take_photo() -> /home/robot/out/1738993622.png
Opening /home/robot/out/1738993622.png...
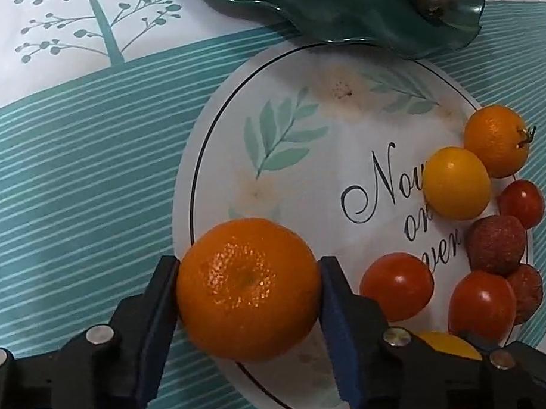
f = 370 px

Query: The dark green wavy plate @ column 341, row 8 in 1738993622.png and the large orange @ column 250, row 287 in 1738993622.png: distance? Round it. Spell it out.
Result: Sixteen centimetres
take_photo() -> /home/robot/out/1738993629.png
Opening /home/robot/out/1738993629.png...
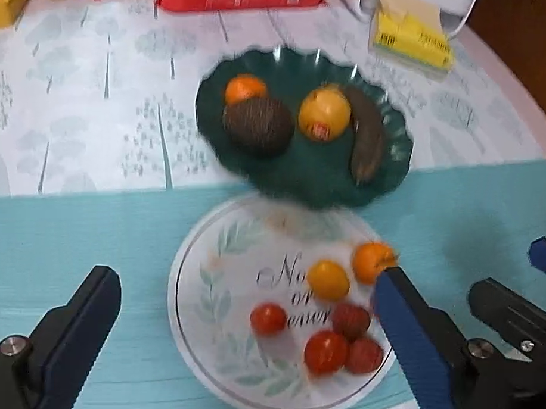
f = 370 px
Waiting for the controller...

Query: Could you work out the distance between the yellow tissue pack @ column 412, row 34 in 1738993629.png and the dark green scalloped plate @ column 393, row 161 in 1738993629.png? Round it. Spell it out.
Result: Twenty-five centimetres
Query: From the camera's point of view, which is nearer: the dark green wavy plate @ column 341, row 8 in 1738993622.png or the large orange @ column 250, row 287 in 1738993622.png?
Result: The large orange
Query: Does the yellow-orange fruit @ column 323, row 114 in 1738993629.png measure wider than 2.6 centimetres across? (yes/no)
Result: Yes
